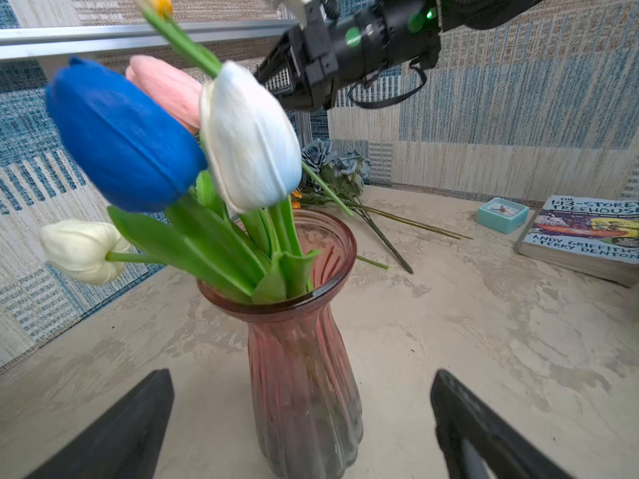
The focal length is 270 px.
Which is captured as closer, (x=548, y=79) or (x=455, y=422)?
(x=455, y=422)

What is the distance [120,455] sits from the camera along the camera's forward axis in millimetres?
64

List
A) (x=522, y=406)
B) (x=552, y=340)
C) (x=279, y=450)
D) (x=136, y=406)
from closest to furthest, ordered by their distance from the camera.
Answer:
(x=136, y=406) → (x=279, y=450) → (x=522, y=406) → (x=552, y=340)

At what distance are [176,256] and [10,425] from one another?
0.418 metres

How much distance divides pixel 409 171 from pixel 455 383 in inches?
28.10

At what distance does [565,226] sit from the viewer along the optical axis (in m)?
0.480

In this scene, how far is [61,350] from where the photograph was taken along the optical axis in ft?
1.284

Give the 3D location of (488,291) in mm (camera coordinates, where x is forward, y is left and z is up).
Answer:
(414, -244, -69)

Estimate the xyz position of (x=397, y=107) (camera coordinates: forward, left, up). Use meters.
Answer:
(0.680, -0.192, 0.309)

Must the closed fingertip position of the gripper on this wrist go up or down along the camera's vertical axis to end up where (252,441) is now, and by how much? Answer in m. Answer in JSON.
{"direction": "down", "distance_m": 0.148}

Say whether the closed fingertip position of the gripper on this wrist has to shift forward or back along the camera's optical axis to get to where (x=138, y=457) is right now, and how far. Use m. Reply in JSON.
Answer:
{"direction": "back", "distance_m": 0.019}

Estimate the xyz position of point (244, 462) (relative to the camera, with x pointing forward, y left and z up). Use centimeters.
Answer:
(26.6, 7.5, -20.6)

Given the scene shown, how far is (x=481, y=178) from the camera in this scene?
65.6 centimetres

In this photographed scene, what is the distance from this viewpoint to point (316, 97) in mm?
269

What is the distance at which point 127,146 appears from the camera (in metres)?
0.069

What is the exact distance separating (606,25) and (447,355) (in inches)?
21.45

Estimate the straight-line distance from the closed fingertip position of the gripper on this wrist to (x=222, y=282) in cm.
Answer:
5.9

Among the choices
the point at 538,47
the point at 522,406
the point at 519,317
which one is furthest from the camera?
the point at 538,47

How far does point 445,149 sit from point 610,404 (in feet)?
1.697

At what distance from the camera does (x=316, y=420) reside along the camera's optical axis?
0.667ft

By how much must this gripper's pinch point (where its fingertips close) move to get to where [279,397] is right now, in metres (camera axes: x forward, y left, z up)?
(0.099, 0.021, -0.058)

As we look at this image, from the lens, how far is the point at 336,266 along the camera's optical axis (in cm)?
16.9

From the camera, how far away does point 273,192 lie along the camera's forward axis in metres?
0.088

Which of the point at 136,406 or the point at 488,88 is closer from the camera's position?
the point at 136,406

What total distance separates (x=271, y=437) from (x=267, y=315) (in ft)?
0.484

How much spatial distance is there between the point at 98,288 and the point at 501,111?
0.865 m

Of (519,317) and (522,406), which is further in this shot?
(519,317)
